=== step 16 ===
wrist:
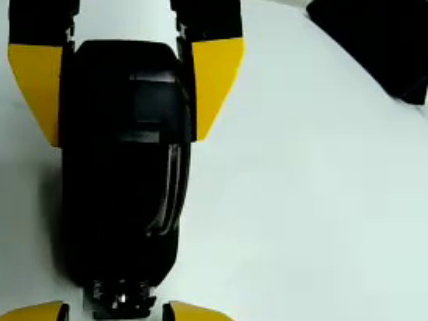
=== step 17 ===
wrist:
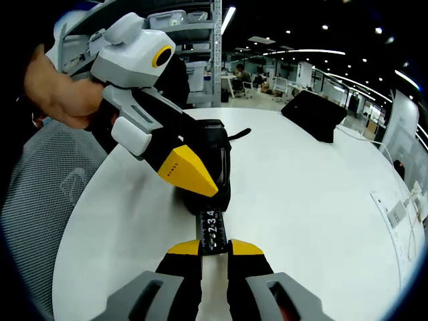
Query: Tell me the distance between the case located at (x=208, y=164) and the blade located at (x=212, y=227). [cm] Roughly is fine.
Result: 6
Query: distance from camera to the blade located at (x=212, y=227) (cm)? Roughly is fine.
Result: 12
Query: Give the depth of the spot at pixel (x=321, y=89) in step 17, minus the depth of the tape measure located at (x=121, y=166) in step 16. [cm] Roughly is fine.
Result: 332
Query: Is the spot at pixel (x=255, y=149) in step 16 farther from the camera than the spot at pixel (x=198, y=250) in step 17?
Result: yes
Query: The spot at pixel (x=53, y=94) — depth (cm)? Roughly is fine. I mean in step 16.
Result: 11
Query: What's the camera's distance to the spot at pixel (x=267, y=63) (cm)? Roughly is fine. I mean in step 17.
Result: 416
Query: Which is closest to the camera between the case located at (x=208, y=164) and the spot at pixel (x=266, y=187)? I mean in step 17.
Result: case located at (x=208, y=164)
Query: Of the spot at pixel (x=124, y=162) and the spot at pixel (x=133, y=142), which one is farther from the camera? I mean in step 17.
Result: spot at pixel (x=124, y=162)
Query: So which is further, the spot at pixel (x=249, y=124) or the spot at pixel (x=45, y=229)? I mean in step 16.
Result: spot at pixel (x=249, y=124)
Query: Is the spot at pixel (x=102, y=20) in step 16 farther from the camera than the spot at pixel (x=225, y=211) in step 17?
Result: yes
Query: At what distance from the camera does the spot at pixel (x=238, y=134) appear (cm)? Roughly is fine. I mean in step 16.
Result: 24
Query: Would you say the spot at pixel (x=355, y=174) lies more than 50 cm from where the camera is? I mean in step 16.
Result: no
